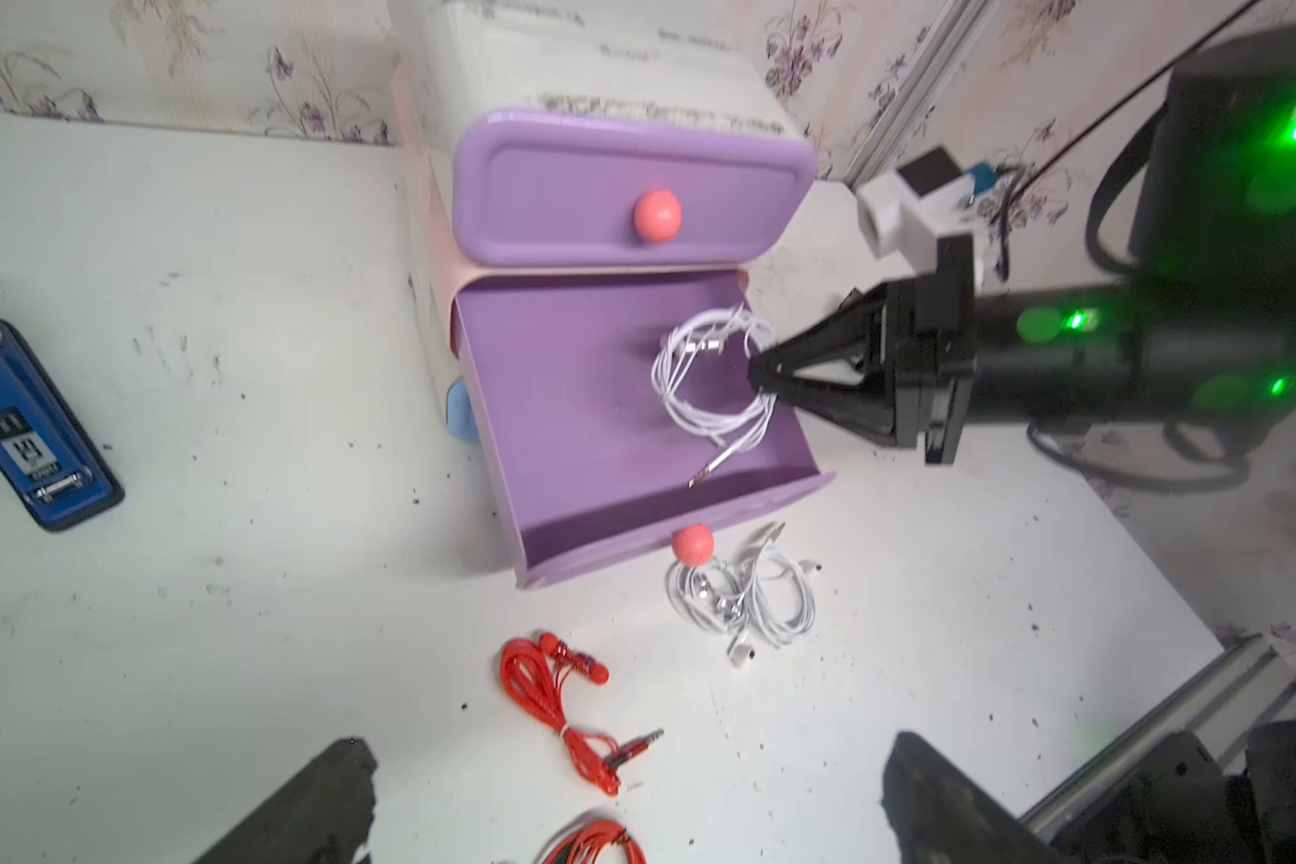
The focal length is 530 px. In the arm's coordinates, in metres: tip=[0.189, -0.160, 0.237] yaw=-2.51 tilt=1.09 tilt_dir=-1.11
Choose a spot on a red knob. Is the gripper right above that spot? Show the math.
Red knob: at (655, 219)
Going straight down, the gripper lands at: (494, 813)
Gap right in the image ≈ 0.028 m
Gap up in the image ≈ 0.227 m
Image right, in the arm's axes = (cos(yaw), sin(yaw)) = (cos(-2.51), sin(-2.51)) = (-0.807, -0.590)
Image up, in the arm's axes = (-sin(yaw), cos(yaw)) = (0.590, -0.807)
Move = gap right × image right + gap up × image up = 0.028 × (-0.807, -0.590) + 0.227 × (0.590, -0.807) = (0.111, -0.200) m
Goal = tip + move = (0.189, -0.160) + (0.111, -0.200) = (0.300, -0.360) m
Distance to move = √(0.111² + (-0.200)²) = 0.229 m
Lined up (within 0.02 m)? 0.229 ≥ 0.02, so no
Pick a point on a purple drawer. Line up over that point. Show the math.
Purple drawer: at (556, 177)
Going straight down, the gripper lands at: (494, 813)
Gap right in the image ≈ -0.022 m (measured parallel to the ground, though from here the point appears right of the landing spot)
Gap up in the image ≈ 0.222 m
Image right, in the arm's axes = (cos(yaw), sin(yaw)) = (cos(-2.51), sin(-2.51)) = (-0.807, -0.590)
Image up, in the arm's axes = (-sin(yaw), cos(yaw)) = (0.590, -0.807)
Move = gap right × image right + gap up × image up = -0.022 × (-0.807, -0.590) + 0.222 × (0.590, -0.807) = (0.149, -0.166) m
Goal = tip + move = (0.189, -0.160) + (0.149, -0.166) = (0.338, -0.326) m
Distance to move = √(0.149² + (-0.166)²) = 0.223 m
Lined up to begin with (within 0.02 m)? 0.223 ≥ 0.02, so no
